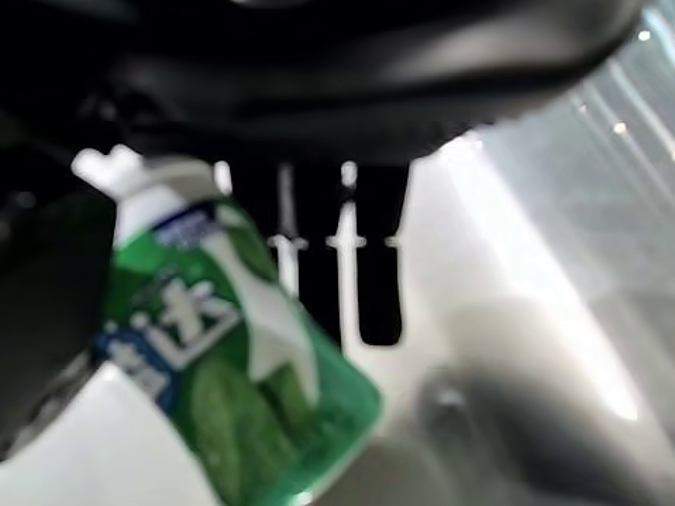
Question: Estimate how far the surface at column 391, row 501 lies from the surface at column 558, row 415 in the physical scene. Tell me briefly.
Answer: I'd say 6.5 cm.

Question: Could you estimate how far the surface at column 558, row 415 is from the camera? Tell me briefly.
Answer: 15.3 cm, roughly.

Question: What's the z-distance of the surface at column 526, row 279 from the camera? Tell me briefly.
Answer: Roughly 19.0 cm.

